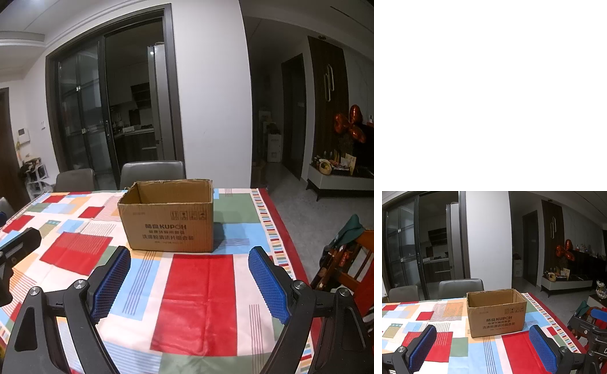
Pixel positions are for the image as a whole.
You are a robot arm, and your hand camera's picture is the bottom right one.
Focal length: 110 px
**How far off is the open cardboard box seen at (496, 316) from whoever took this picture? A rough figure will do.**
I'd estimate 41cm.

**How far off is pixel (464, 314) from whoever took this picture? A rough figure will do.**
I'd estimate 60cm.

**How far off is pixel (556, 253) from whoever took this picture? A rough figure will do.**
I'd estimate 239cm.

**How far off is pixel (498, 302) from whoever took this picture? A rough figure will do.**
I'd estimate 56cm.

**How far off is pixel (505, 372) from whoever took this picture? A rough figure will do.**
I'd estimate 28cm.

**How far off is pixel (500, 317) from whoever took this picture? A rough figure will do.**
I'd estimate 42cm.

